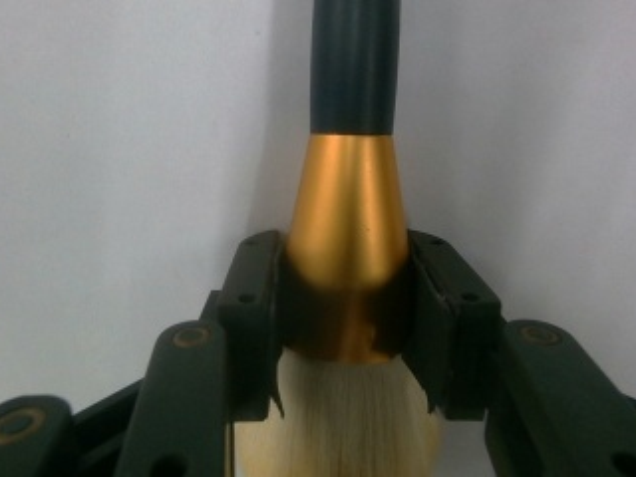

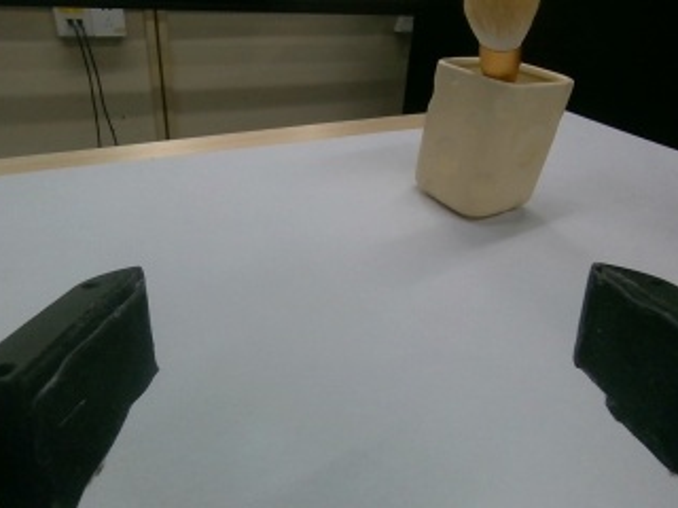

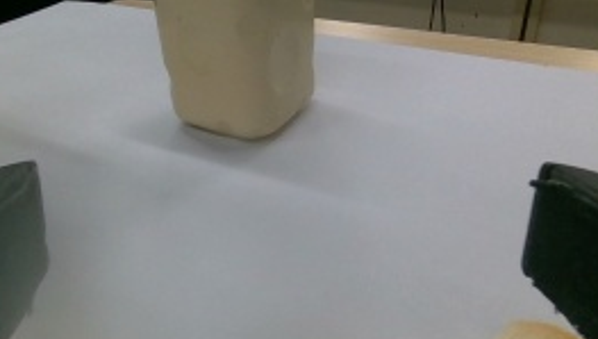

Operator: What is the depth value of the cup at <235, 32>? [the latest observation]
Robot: The camera is 26.8 cm from the cup at <235, 32>.
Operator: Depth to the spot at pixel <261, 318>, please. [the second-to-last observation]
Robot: Somewhere near 25.6 cm.
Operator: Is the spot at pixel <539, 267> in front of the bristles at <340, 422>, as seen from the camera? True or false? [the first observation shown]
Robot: False
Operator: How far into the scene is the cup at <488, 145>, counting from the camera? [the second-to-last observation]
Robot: Its depth is about 33.7 cm.
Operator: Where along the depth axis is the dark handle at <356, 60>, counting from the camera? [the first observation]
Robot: About 7.2 cm.
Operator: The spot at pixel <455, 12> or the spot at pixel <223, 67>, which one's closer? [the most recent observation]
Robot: Looks like the spot at pixel <223, 67>.
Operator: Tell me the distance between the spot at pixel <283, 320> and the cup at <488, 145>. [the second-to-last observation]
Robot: It's about 19.9 cm.
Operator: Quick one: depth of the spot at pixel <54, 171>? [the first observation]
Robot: The depth is 9.7 cm.
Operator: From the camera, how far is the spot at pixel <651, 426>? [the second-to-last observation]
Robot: Roughly 7.9 cm.
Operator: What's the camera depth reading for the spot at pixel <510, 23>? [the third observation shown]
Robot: 143.9 cm.
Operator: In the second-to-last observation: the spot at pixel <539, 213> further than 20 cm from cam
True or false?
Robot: True
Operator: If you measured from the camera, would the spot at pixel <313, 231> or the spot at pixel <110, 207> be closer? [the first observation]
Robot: Pretty sure it's the spot at pixel <313, 231>.
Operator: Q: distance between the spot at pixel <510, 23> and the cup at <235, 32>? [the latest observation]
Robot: They're about 136.6 cm apart.
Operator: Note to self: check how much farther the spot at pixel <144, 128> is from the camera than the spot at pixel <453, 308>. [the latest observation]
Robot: The spot at pixel <144, 128> is farther by 13.0 cm.
